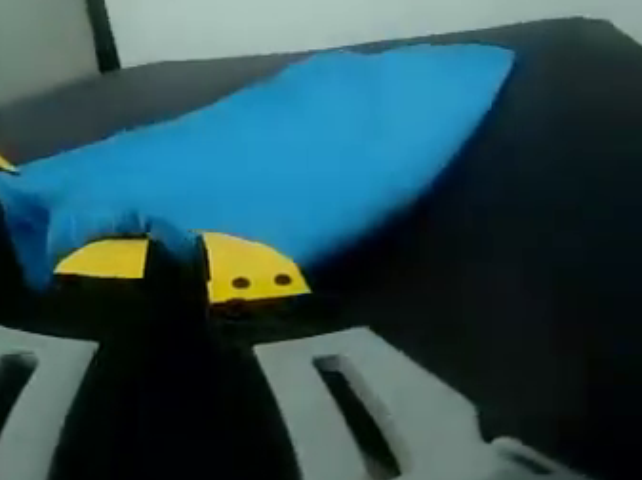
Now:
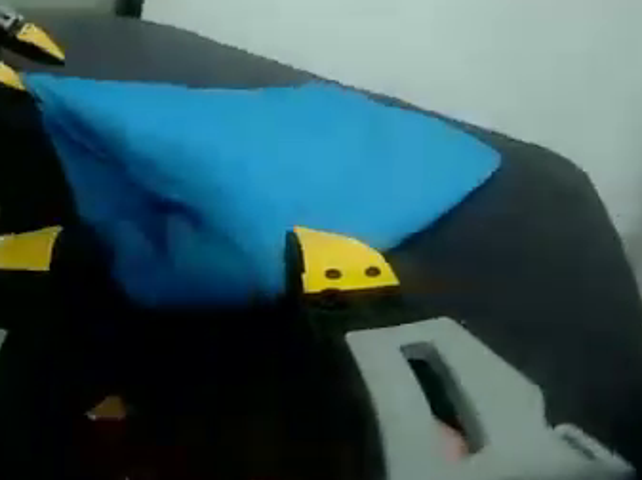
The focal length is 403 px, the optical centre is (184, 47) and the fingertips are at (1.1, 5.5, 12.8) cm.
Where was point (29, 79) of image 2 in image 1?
out of view
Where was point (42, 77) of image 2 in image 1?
out of view
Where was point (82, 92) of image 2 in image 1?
[40, 174]
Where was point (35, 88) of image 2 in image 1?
out of view
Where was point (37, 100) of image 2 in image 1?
out of view
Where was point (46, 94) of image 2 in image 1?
[4, 189]
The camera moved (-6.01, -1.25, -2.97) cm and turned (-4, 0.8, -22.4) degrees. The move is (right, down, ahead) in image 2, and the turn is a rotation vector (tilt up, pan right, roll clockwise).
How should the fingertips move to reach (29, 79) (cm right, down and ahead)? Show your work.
In image 1: out of view, so can't triangulate
Depth by eye ≈ 34.2 cm
Right of the camera ≈ -13.9 cm
Down from the camera ≈ 2.9 cm
From the fingertips = (right, down, depth) - fingertips = (-13.9, 2.9, 34.2) - (1.1, 5.5, 12.8) = (-15.0, -2.6, 21.4) cm
Would the fingertips close on that exact spot? no
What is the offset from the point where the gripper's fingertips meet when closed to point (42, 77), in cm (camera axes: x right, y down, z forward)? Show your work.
In image 1: out of view, so can't triangulate
Depth by eye ≈ 34.8 cm
Right of the camera ≈ -12.8 cm
Down from the camera ≈ 2.7 cm
From the fingertips = (right, down, depth) - fingertips = (-12.8, 2.7, 34.8) - (1.1, 5.5, 12.8) = (-13.9, -2.8, 22.0) cm
Would the fingertips close on that exact spot? no
